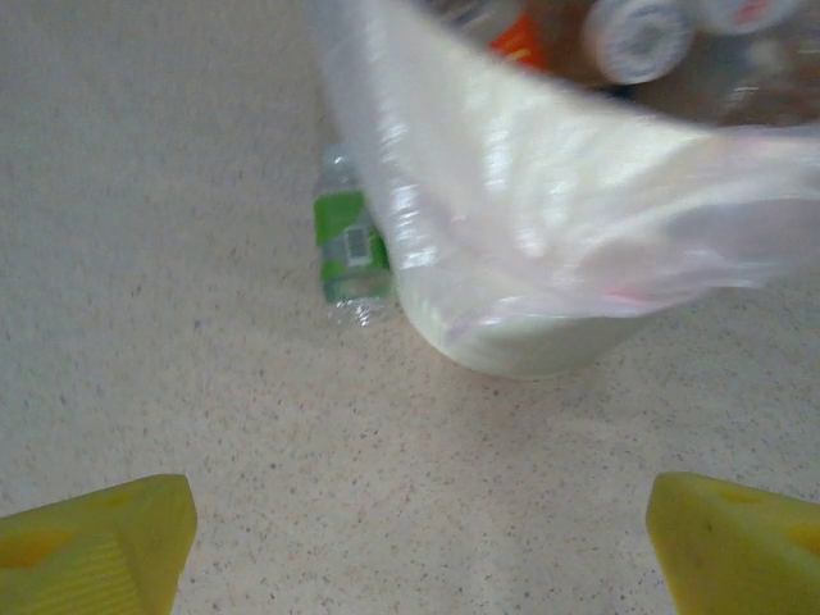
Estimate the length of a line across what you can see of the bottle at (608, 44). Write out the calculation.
True span ~ 5.0 cm
Endpoints: (545, 44), (689, 44)
Span in pixels = 689 - 545 = 144 px
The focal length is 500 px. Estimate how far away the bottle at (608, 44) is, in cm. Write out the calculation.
Depth = focal length * true span / span in pixels = 500 * 5.0 / 144 = 17.4 cm
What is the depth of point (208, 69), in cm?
53.2
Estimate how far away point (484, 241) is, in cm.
18.5
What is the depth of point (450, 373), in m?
0.408
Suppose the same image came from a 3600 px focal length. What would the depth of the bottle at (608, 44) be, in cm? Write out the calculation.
Depth = focal length * true span / span in pixels = 3600 * 5.0 / 144 = 125.0 cm
